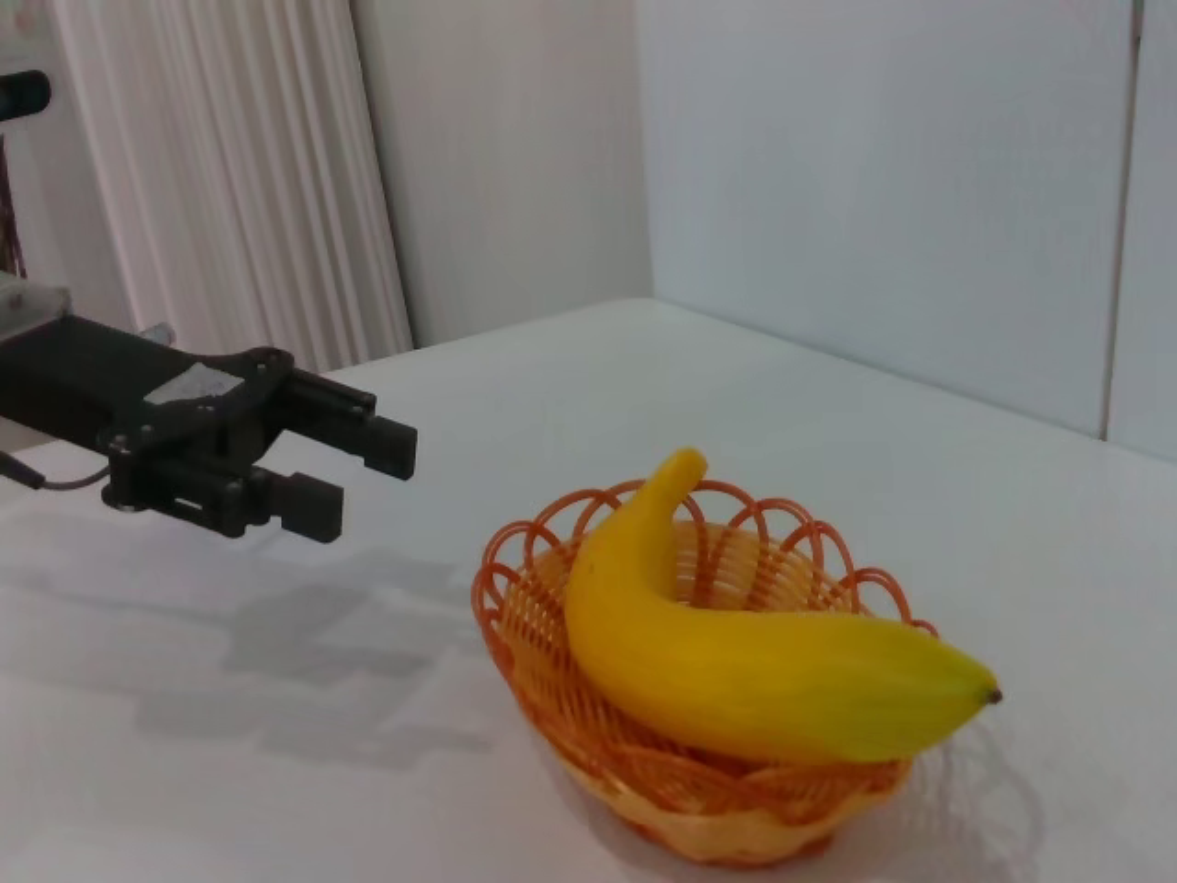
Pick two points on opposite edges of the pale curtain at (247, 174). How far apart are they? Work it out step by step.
Actual size ≈ 37.0 cm
Edges: (103, 202), (374, 151)
Apparent size = sqrt((374 - 103)^2 + (202 - 151)^2) = 276 px
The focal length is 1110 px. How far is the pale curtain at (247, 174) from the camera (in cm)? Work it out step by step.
Distance from the camera = focal length * actual size / apparent size = 1110 * 37.0 / 276 = 148.8 cm
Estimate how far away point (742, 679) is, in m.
0.273
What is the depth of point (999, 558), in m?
0.429
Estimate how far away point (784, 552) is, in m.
0.386
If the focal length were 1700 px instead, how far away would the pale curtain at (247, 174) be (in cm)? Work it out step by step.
Distance from the camera = focal length * actual size / apparent size = 1700 * 37.0 / 276 = 227.9 cm
